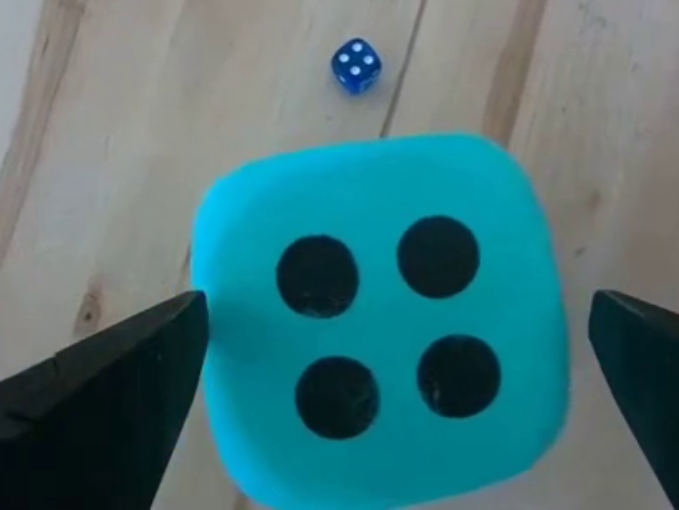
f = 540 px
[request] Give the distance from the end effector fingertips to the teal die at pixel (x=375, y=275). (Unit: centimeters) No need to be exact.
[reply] 1 cm
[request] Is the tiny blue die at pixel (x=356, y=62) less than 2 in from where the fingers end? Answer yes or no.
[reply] no
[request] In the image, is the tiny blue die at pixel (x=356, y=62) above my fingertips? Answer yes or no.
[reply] yes
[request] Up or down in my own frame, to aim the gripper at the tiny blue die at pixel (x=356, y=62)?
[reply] up
